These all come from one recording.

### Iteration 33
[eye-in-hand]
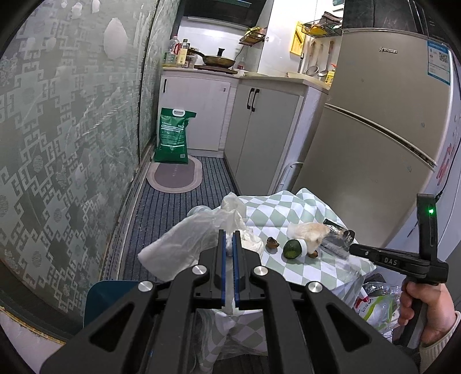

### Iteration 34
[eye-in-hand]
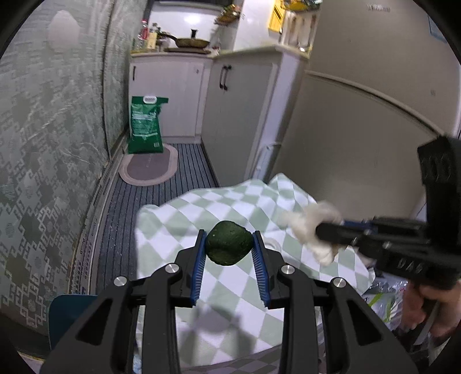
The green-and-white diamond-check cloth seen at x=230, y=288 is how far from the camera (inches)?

6 inches

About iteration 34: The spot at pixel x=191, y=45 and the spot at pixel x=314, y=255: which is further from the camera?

the spot at pixel x=191, y=45

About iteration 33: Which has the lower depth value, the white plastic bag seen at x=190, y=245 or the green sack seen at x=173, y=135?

the white plastic bag

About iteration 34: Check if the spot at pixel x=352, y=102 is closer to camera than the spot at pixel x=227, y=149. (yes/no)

yes

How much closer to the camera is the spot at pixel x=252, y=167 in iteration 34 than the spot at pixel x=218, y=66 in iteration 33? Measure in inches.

26 inches

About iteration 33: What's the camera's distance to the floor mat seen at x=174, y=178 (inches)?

45 inches

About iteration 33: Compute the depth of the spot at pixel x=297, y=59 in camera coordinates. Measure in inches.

43 inches

